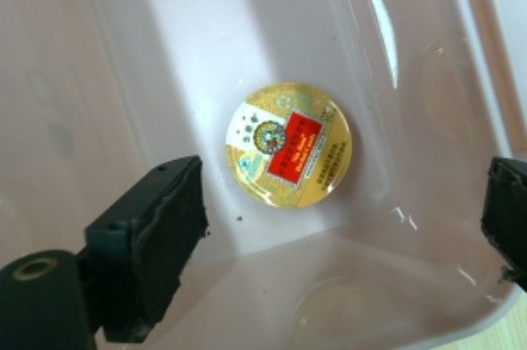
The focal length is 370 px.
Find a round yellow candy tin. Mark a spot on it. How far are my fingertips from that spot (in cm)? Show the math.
Where the fingertips would meet: pixel (339, 174), depth: about 11.2 cm
Round yellow candy tin: pixel (288, 135), depth: about 20.2 cm
Forward = object depth - fingertip depth = 20.2 - 11.2 = 9.0 cm
Right of the fingertips: about -2.1 cm
Down from the fingertips: about -1.6 cm
Distance = sqrt(forward^2 + right^2 + down^2) = sqrt(9.0^2 + (-2.1)^2 + (-1.6)^2) = 9.4 cm
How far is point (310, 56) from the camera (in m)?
0.223
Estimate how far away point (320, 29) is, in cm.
22.2
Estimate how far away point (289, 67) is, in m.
0.223
